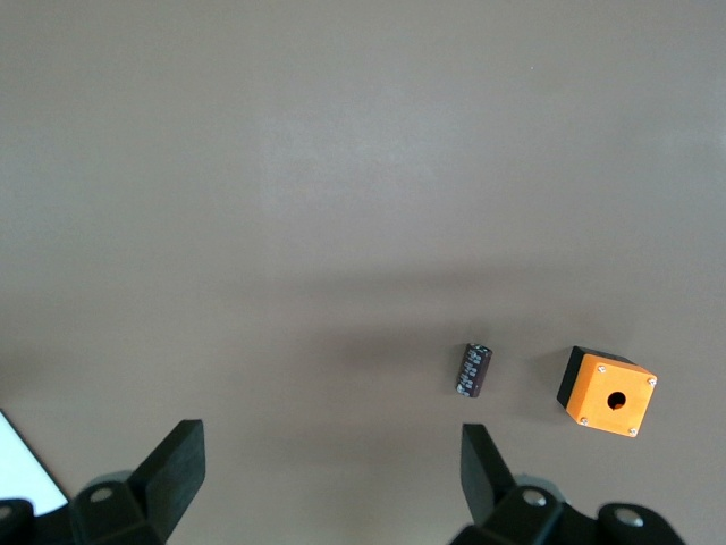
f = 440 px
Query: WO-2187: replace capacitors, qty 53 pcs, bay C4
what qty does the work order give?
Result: 53 pcs
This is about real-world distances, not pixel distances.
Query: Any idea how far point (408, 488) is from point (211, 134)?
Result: approx. 52.5 centimeters
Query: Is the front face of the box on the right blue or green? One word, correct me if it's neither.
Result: Orange
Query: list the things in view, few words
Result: small dark cylinder, orange-black box, black gripper fingers, bright panel at left edge
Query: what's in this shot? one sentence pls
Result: A dark capacitor-like cylinder and an orange and black box with a round hole sit on a plain grey-beige surface, with black gripper fingers at the bottom edge.
